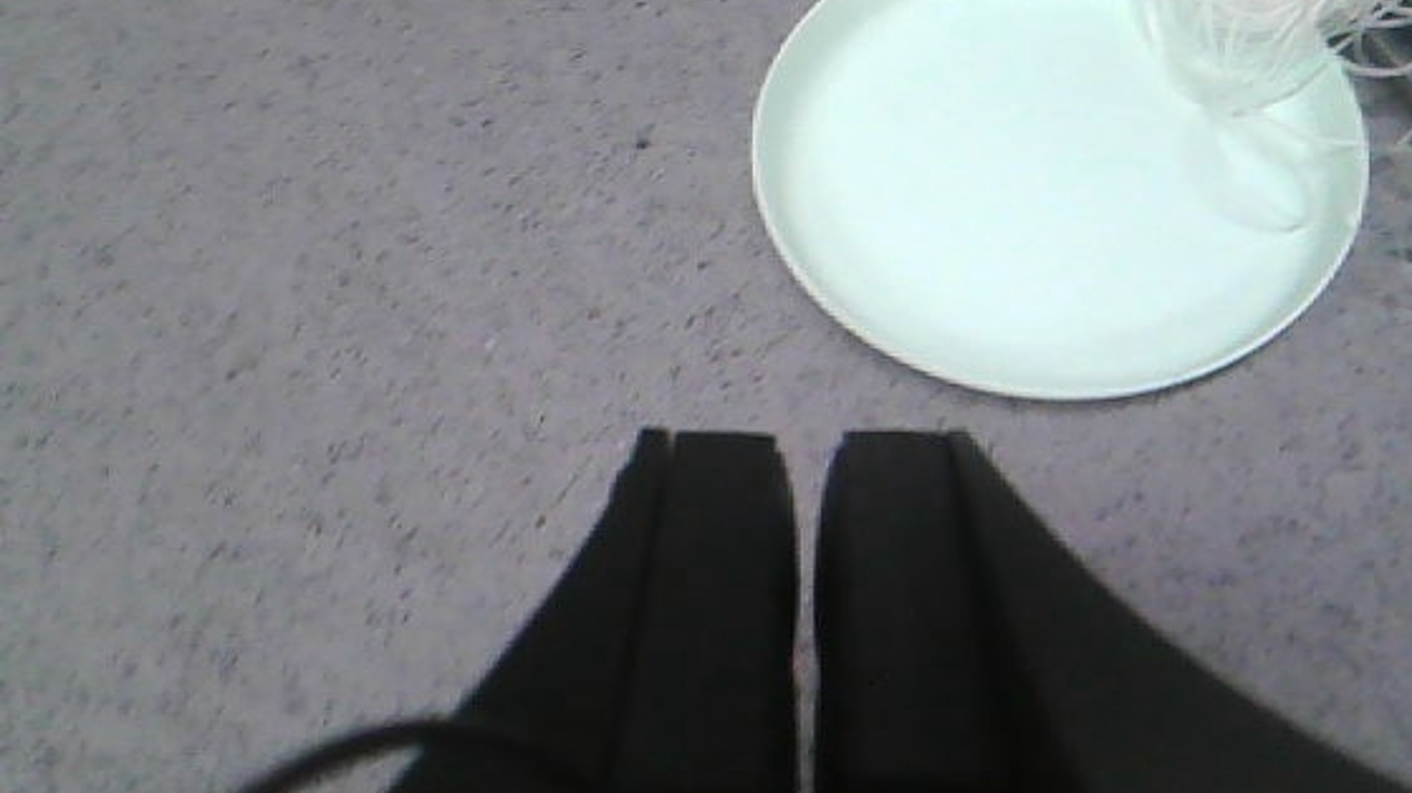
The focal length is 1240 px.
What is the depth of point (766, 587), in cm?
9.0
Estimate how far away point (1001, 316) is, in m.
0.368
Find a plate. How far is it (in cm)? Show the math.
Position in the image: (996, 183)
Opposite edges: (810, 11), (1294, 320)
Apparent size = √((1294 − 810)² + (320 − 11)²) = 574 px
True size ≈ 18.2 cm
Distance from the camera = focal length × true size / apparent size = 1240 × 18.2 / 574 = 39.3 cm
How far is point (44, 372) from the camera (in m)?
0.397
